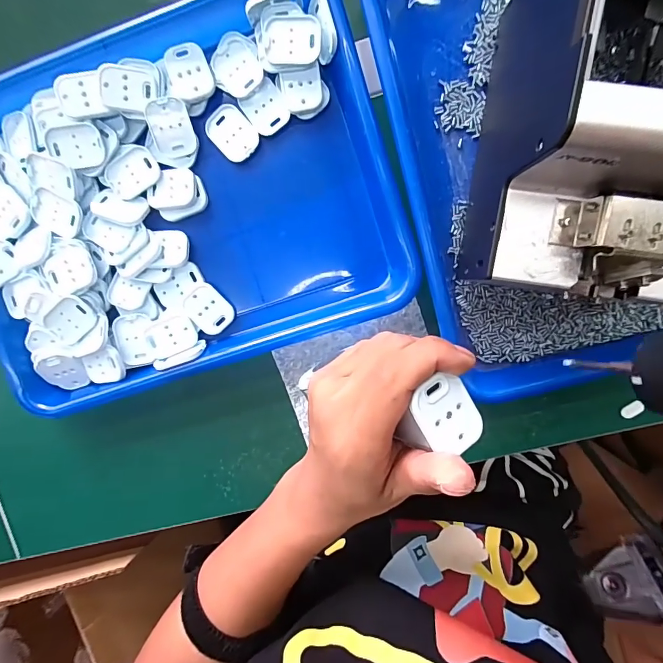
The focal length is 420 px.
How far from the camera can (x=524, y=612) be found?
322 millimetres

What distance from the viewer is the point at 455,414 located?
0.201 metres

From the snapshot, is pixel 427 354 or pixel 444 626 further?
pixel 444 626

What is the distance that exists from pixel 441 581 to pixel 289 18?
423 mm

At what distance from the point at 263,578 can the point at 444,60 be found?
0.378 m

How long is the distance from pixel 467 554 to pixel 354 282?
0.233 m

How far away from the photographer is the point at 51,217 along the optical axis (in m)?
0.319

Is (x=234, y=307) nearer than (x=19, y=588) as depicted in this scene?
Yes

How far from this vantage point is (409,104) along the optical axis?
308mm

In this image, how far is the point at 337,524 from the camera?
0.254m

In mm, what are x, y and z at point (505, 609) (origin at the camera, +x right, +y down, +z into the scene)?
(135, 216, 326)

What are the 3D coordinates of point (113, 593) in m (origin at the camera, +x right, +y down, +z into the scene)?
(-0.233, 0.280, 0.448)

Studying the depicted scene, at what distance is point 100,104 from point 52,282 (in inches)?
5.32

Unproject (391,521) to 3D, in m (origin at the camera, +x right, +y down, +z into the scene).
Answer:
(0.049, 0.155, 0.342)

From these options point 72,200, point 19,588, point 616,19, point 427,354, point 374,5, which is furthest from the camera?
point 19,588

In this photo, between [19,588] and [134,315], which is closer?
[134,315]

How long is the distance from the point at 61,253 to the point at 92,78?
0.416 feet

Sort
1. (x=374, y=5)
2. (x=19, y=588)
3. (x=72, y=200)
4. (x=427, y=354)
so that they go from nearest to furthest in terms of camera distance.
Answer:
(x=427, y=354)
(x=374, y=5)
(x=72, y=200)
(x=19, y=588)

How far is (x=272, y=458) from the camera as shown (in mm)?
358

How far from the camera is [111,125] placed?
0.315m

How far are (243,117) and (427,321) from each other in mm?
210

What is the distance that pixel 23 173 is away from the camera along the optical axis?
32.4 cm

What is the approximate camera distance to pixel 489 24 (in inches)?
11.64
